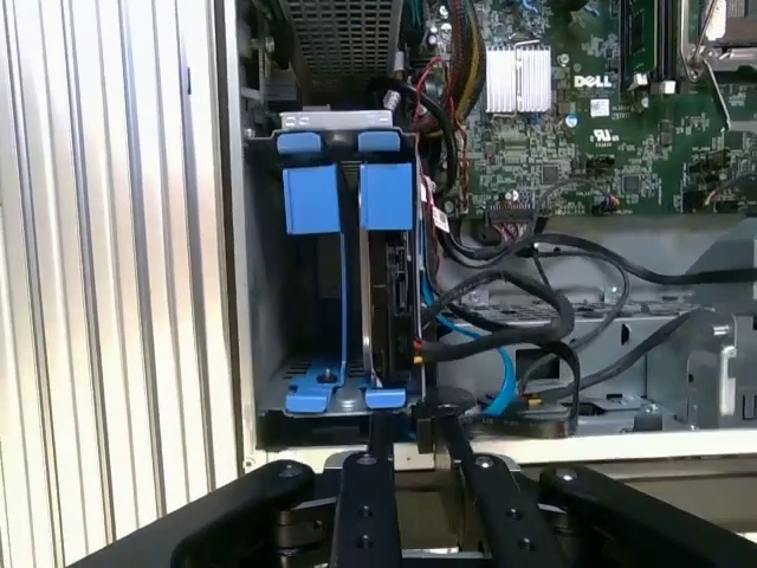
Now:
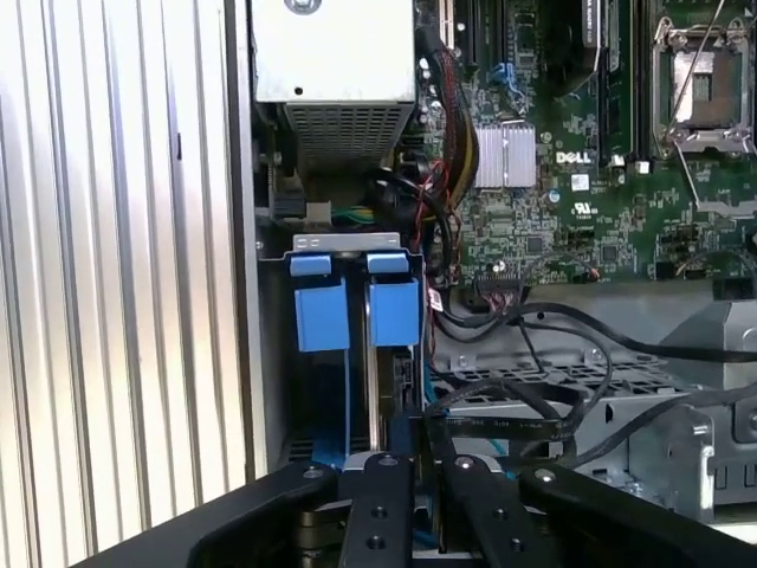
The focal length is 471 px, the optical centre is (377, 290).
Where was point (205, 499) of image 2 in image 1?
[212, 432]
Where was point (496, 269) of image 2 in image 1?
[508, 197]
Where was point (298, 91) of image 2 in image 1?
out of view
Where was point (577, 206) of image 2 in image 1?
[597, 133]
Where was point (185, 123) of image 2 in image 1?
[193, 54]
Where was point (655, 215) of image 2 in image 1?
[683, 143]
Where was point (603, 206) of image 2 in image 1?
[625, 133]
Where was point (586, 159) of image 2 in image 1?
[606, 83]
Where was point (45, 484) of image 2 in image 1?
[60, 411]
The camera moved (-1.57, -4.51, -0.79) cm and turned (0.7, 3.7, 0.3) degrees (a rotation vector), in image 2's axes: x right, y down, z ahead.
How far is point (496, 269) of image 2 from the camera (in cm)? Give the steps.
In image 1: (508, 197)
Lens distortion: small
Corrected for the turn = (508, 197) rotated by (-0.7, -3.7, -0.3) degrees = (475, 204)
Parallax in y = 204 - 269 = -65 px
Pixels from centre = 204 - 290 = -86 px
Depth = (focal length * move down - pixels from centre * move ahead) / parallax = (471 * (-4.51) - (-86) * (-0.79)) / (-65) = (-2124.21 - 67.94) / (-65) = -2192.15 / (-65) = 33.7 cm
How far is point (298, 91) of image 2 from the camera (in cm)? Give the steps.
In image 1: out of view, so can't triangulate
Depth: about 17.9 cm
